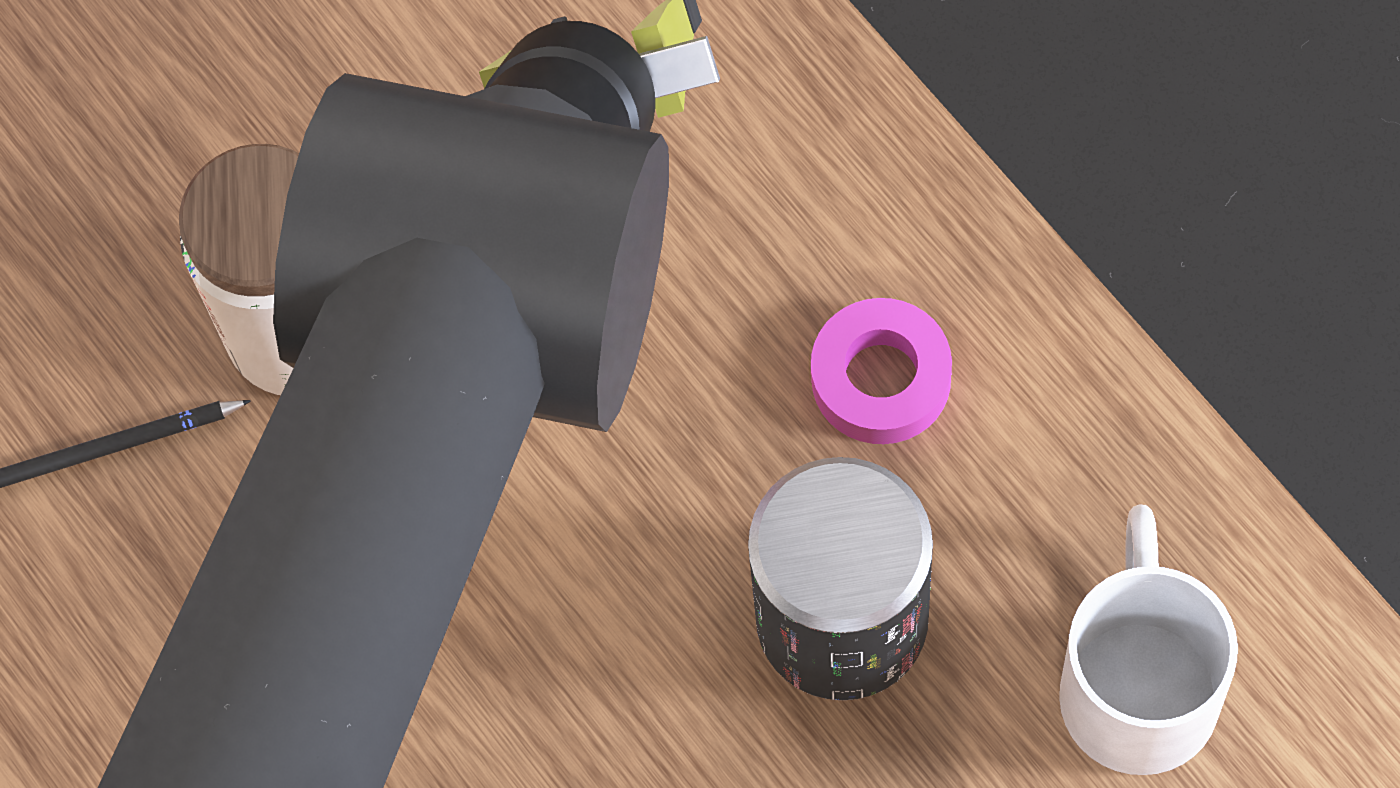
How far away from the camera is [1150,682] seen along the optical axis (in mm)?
1487

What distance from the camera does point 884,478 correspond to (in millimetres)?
1413

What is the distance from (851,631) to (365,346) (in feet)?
1.20

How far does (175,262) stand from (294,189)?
1.541 feet

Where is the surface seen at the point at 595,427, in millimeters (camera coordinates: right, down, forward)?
(-34, 11, 1157)

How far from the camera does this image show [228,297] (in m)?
1.45

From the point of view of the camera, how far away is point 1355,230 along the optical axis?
7.639ft

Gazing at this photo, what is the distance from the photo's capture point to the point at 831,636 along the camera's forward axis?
1.40 m

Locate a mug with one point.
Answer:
(1146, 662)

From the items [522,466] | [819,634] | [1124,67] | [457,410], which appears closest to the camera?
[457,410]

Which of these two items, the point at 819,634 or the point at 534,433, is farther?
the point at 534,433

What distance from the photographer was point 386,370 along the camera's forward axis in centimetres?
108.1

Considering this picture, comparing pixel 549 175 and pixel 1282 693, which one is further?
pixel 1282 693

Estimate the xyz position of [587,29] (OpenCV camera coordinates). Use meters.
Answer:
(-0.042, -0.137, 1.320)

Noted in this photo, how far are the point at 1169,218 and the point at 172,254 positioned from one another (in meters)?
0.94

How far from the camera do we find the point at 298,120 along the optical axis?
1.60 meters

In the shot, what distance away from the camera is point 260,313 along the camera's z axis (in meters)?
1.46

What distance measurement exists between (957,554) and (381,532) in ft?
1.69

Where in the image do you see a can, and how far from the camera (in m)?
[841, 577], 1.399 m
